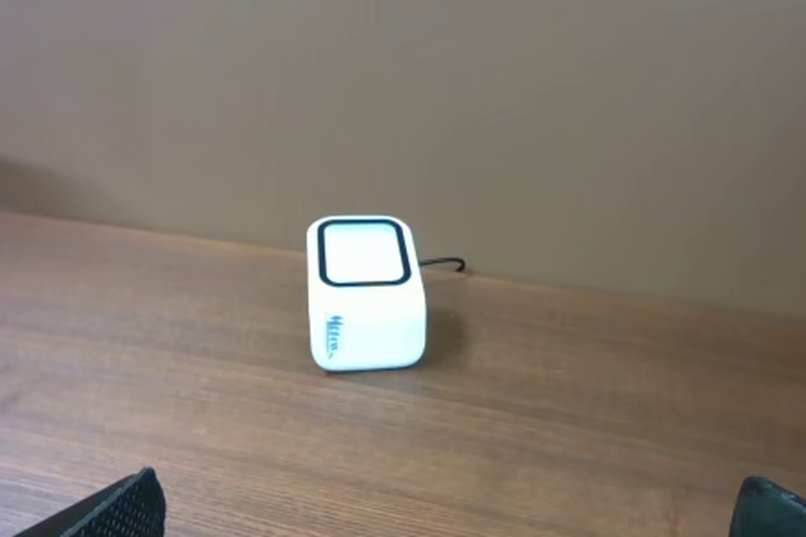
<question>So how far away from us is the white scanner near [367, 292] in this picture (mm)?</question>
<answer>448</answer>
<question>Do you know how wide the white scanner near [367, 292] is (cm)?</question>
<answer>8.7</answer>
